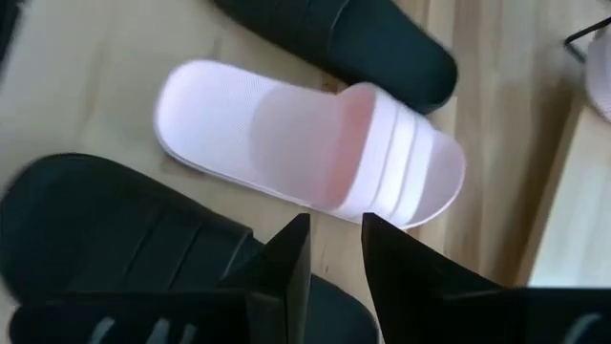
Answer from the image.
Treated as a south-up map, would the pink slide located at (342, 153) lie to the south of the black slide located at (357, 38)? No
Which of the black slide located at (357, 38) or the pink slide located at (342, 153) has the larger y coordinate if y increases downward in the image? The pink slide
